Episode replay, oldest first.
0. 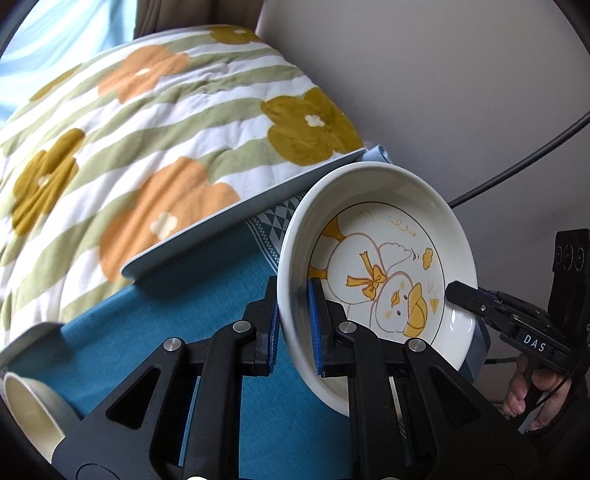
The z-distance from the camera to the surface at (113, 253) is 29 centimetres.
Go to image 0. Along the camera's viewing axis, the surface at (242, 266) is 18 centimetres out.
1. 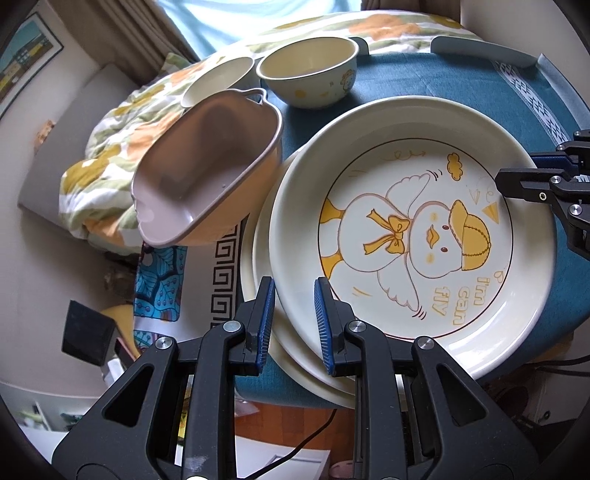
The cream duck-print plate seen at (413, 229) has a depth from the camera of 13 centimetres.
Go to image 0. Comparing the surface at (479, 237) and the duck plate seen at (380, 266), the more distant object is the surface at (479, 237).
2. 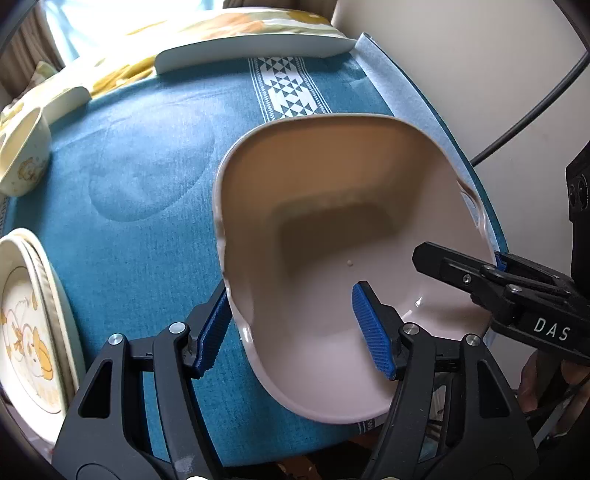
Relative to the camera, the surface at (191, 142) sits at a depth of 17 centimetres.
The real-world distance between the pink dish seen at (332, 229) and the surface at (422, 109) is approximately 15 centimetres.
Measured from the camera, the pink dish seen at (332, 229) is 15 centimetres away.
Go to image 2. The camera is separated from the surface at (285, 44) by 21 centimetres.
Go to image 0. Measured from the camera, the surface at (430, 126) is 50 centimetres away.
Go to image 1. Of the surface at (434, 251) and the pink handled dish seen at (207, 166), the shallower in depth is the surface at (434, 251).
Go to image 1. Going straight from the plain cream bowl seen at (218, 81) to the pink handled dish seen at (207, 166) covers 15 centimetres.
